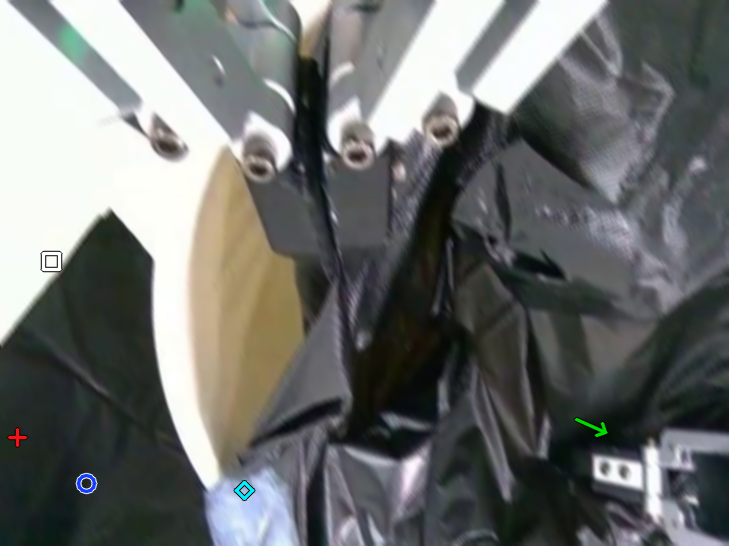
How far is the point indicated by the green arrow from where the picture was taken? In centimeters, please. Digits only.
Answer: 23.2
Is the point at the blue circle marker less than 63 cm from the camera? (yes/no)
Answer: Yes
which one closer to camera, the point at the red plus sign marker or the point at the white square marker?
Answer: point at the red plus sign marker
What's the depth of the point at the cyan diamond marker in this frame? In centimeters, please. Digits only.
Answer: 18.0
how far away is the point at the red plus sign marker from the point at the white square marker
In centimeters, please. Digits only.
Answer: 15.4
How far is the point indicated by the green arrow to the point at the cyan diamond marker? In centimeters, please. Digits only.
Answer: 19.8
